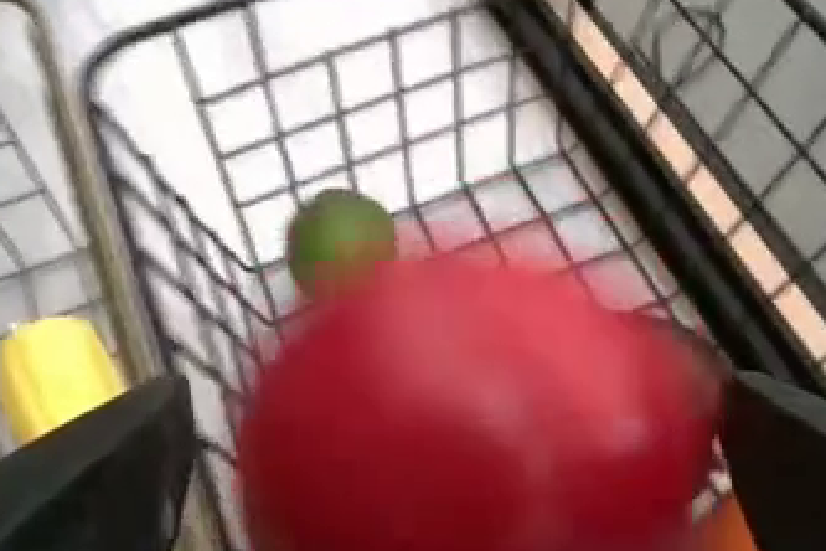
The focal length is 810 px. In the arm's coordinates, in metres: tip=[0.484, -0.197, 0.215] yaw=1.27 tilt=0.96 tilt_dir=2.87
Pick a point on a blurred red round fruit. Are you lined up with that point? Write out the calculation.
Blurred red round fruit: at (477, 482)
Where the gripper would land if lowered vertically: (452, 411)
Offset right in the picture ~ 0.001 m
Offset up in the picture ~ -0.016 m
Picture right, in the arm's axes = (cos(yaw), sin(yaw)) = (cos(1.27), sin(1.27)) = (0.296, 0.955)
Picture up, in the arm's axes = (-sin(yaw), cos(yaw)) = (-0.955, 0.296)
Move = offset right * picture right + offset up * picture up = 0.001 * (0.296, 0.955) + (-0.016) * (-0.955, 0.296) = (0.016, -0.004) m
New position = tip + move = (0.484, -0.197) + (0.016, -0.004) = (0.500, -0.201) m
Distance to move = sqrt(0.016**2 + (-0.004)**2) = 0.016 m
Lined up (within 0.02 m)? 0.016 < 0.02, so yes
